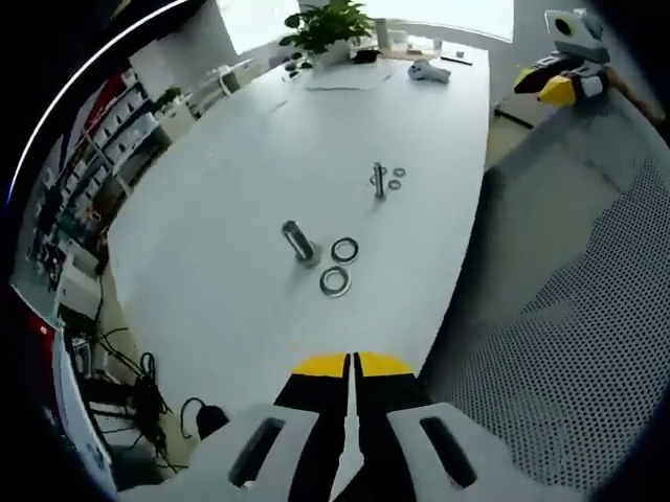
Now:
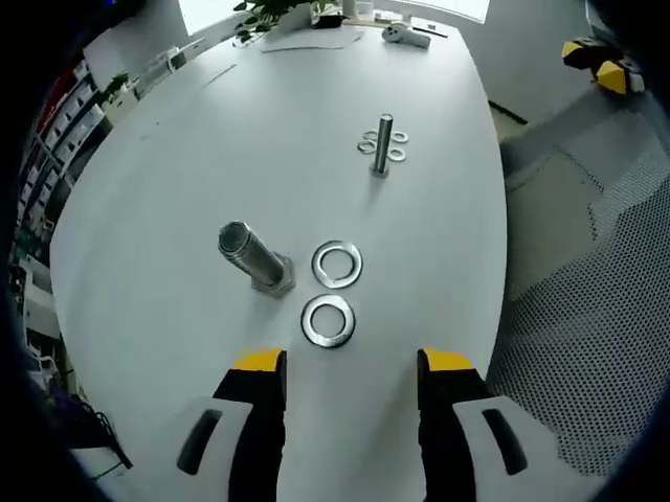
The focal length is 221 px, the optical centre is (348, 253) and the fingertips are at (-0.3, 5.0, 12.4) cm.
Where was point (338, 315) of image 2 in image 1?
[342, 278]
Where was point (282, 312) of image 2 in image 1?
[310, 275]
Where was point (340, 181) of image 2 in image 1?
[355, 202]
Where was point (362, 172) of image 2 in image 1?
[370, 195]
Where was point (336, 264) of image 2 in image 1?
[345, 250]
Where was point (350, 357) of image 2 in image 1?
[345, 303]
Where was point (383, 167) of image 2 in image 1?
[382, 194]
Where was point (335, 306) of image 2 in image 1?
[341, 273]
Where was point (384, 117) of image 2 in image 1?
[376, 164]
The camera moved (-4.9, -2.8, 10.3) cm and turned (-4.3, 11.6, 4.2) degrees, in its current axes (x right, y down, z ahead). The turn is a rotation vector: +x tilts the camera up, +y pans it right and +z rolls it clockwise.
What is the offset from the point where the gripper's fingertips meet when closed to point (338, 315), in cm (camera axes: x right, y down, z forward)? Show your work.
Same point in image 1: (342, 278)
Lens distortion: small
Corrected for the turn = (342, 278) rotated by (4.3, -11.6, -4.2) degrees = (298, 264)
Parallax in y = 264 − 315 = -51 px
Pixels from centre = 264 − 253 = 11 px
Depth = (focal length × move down − pixels from centre × move ahead) ÷ parallax = (221 × (-2.8) − 11 × 10.3) ÷ (-51) = (-618.8 − 113.3) ÷ (-51) = -732.1 ÷ (-51) = 14.4 cm
Right of the camera = (x − centre x) × depth ÷ focal length = (338 − 348) × 14.4 ÷ 221 = -0.7 cm
Down from the camera = (y − centre y) × depth ÷ focal length = (315 − 253) × 14.4 ÷ 221 = 4.0 cm
Offset = (right, down, depth) − fingertips = (-0.7, 4.0, 14.4) − (-0.3, 5.0, 12.4) = (-0.4, -1.0, 2.0) cm
Between the fingers? no
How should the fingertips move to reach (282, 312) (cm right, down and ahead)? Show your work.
Same point in image 1: (310, 275)
Lens distortion: small
Corrected for the turn = (310, 275) rotated by (4.3, -11.6, -4.2) degrees = (263, 264)
Parallax in y = 264 − 312 = -48 px
Pixels from centre = 264 − 253 = 11 px
Depth = (focal length × move down − pixels from centre × move ahead) ÷ parallax = (221 × (-2.8) − 11 × 10.3) ÷ (-48) = (-618.8 − 113.3) ÷ (-48) = -732.1 ÷ (-48) = 15.3 cm
Right of the camera ≈ -4.8 cm
Down from the camera ≈ 4.3 cm
Offset = (right, down, depth) − fingertips = (-4.8, 4.3, 15.3) − (-0.3, 5.0, 12.4) = (-4.5, -0.7, 2.9) cm
Between the fingers? no
